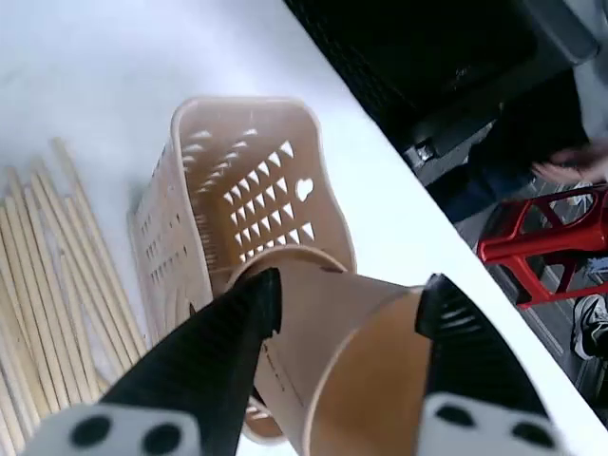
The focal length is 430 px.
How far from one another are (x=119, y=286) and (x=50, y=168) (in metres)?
0.096

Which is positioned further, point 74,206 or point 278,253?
point 74,206

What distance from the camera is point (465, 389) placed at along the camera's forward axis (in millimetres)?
83

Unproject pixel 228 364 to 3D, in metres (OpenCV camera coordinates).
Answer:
(-0.015, 0.031, 0.094)

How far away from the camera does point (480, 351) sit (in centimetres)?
9.4

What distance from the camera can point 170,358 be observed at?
94 millimetres

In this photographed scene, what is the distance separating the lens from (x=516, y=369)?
0.292ft

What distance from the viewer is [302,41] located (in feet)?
1.469

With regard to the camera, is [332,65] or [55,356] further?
[332,65]

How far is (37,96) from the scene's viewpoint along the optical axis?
1.031 feet

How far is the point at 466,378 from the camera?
86 millimetres

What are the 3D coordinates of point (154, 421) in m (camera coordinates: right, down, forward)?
(-0.025, 0.034, 0.074)

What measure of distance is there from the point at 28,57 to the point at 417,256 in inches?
14.92

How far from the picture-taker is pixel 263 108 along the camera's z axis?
0.230m

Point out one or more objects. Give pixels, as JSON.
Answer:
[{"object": "paper cup", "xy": [370, 381]}]

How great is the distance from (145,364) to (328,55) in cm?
43.2

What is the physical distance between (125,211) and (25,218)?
63mm

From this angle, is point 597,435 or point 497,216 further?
point 497,216
